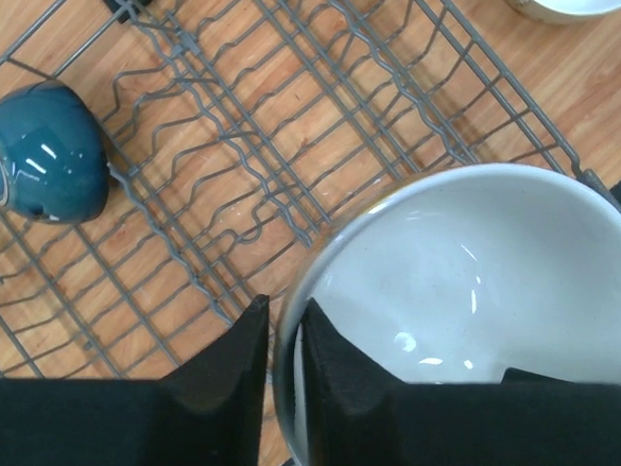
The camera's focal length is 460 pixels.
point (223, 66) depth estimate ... 41.6 cm
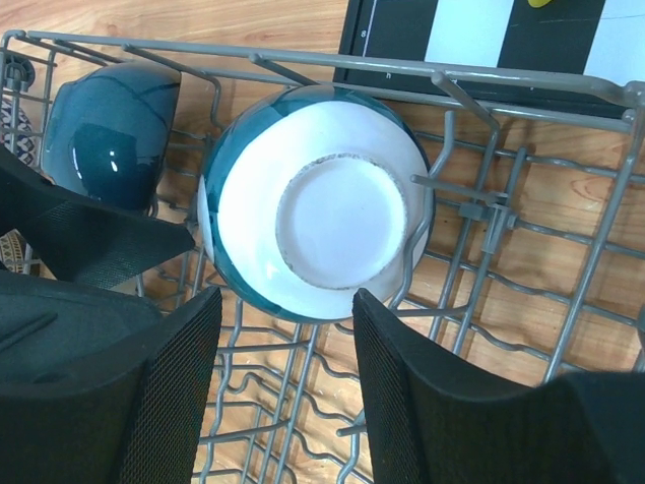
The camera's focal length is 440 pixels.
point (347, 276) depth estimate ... 17.8 cm
